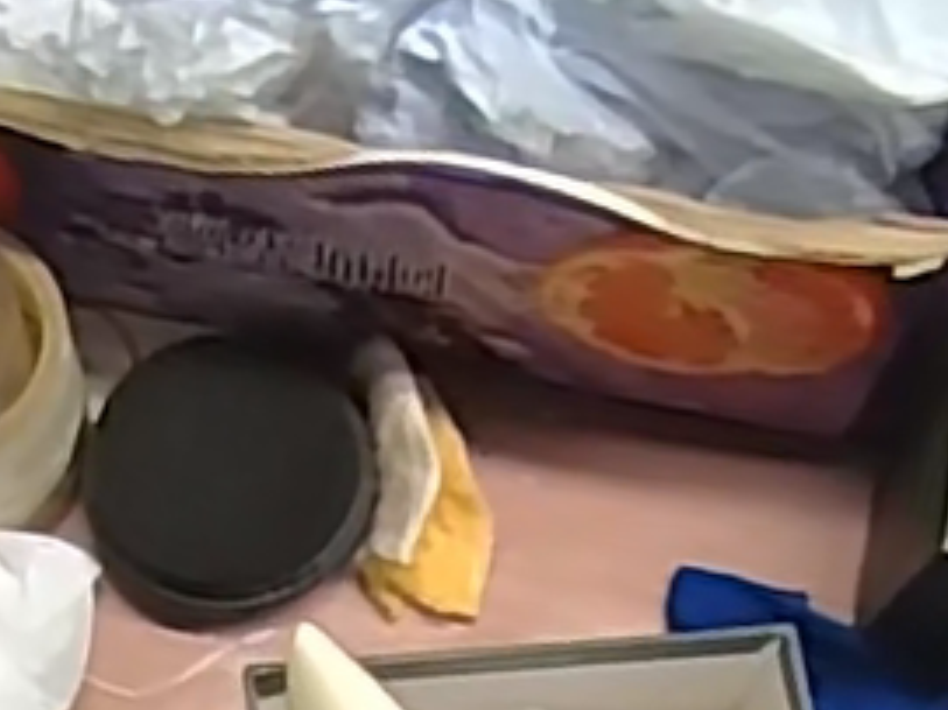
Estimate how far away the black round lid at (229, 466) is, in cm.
64.9
